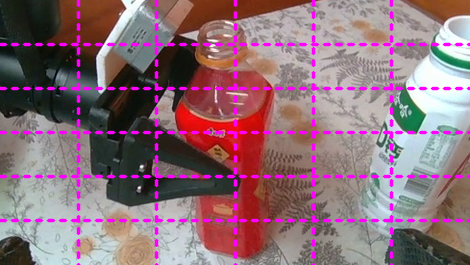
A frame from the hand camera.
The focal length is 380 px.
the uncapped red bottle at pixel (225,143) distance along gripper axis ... 5.4 in
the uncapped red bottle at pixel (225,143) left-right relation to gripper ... right
